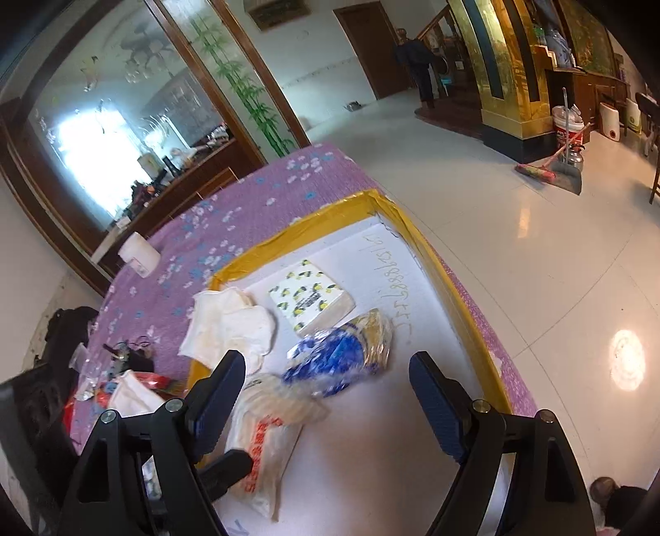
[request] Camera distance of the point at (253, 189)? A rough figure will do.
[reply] 58 centimeters
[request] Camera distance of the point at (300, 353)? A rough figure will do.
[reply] 19 centimeters
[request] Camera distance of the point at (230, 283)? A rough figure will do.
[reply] 31 centimeters
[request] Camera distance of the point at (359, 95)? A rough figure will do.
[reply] 362 centimeters
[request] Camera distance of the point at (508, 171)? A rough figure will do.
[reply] 130 centimeters
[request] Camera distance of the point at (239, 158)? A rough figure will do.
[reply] 108 centimeters
